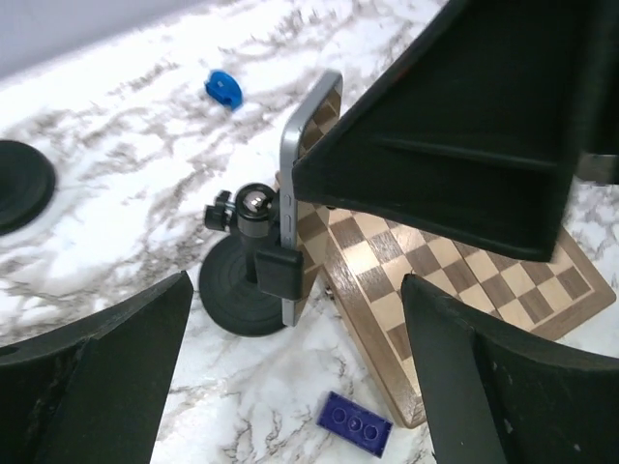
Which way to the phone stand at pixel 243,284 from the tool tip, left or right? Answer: left
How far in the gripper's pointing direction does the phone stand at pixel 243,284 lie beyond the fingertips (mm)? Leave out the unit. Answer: 122
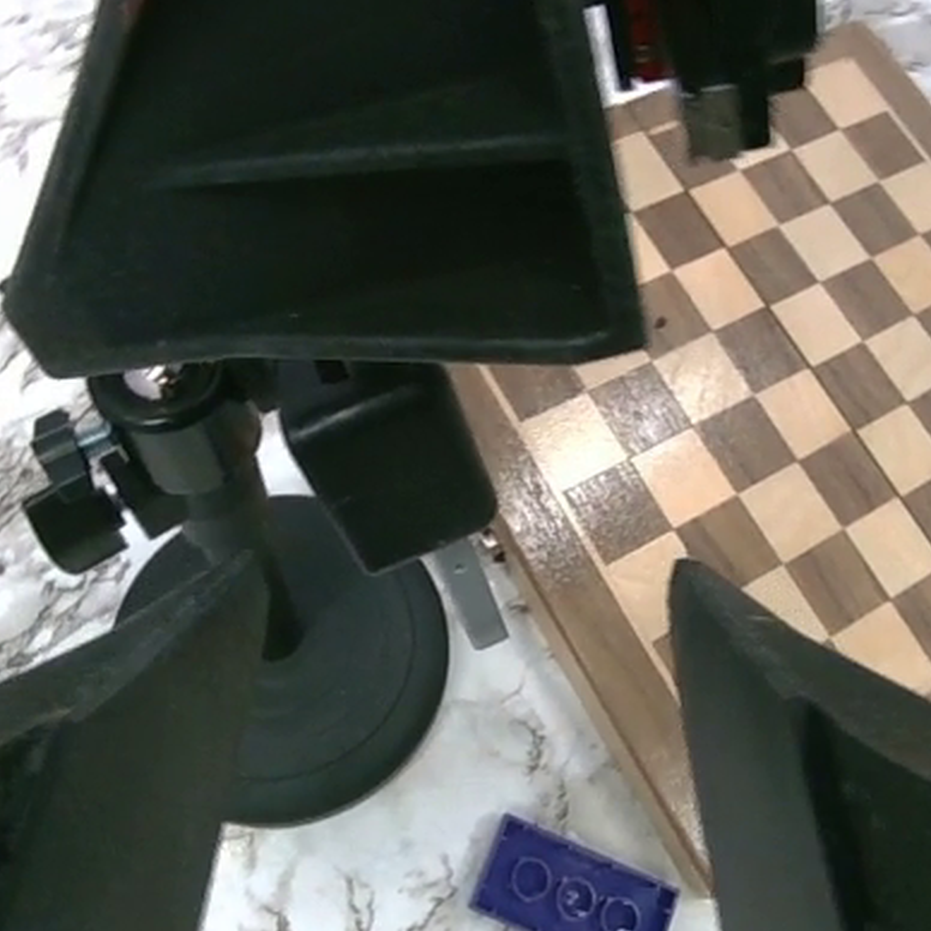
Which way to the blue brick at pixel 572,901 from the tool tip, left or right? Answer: right
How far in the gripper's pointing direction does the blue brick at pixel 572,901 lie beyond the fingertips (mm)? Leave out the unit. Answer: 6
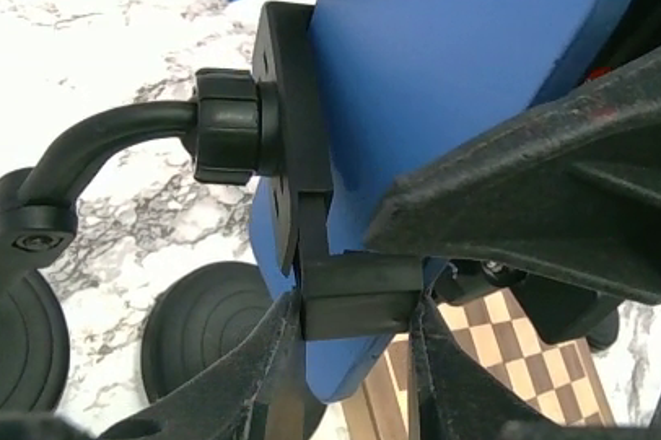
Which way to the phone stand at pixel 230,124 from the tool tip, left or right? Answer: left
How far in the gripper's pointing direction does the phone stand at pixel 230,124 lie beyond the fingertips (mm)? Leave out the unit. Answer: 35
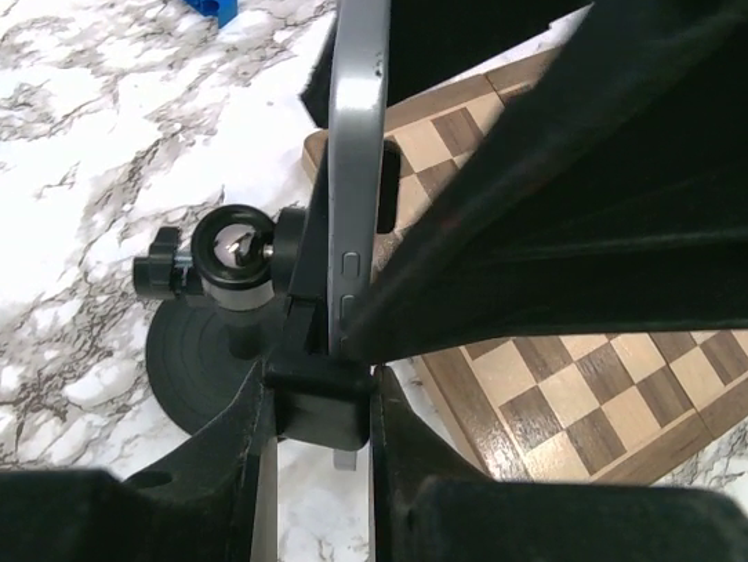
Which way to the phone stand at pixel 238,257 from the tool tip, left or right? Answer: left
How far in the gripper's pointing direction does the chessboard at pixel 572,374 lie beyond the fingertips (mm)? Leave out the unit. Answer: 102
